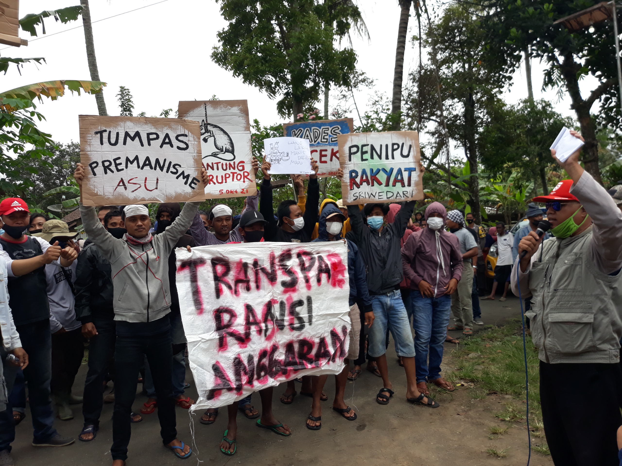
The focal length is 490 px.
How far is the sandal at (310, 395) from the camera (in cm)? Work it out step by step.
Opposite edges: (300, 391), (327, 399)
Physical size ≈ 24.8 cm
Size in pixels = sqrt((327 - 300)^2 + (399 - 391)^2) = 28 px
Depth = focal length * physical size / size in pixels = 490 * 24.8 / 28 = 434.0 cm
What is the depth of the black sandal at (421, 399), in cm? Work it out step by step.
Opposite edges: (406, 398), (439, 405)
Physical size ≈ 27.4 cm
Size in pixels = sqrt((439 - 406)^2 + (405 - 398)^2) = 34 px
Depth = focal length * physical size / size in pixels = 490 * 27.4 / 34 = 394.9 cm
